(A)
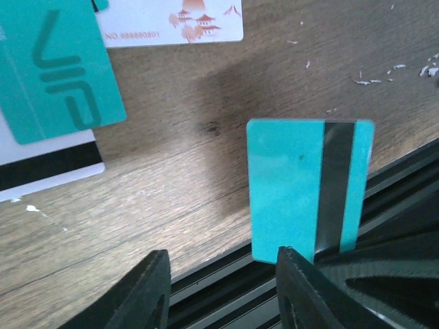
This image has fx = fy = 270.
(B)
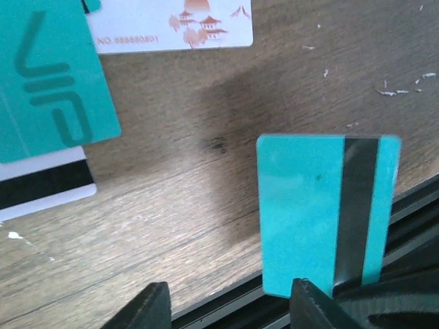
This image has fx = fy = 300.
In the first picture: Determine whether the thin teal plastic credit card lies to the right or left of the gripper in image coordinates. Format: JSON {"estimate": "left"}
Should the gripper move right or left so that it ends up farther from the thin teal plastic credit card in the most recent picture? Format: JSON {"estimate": "right"}
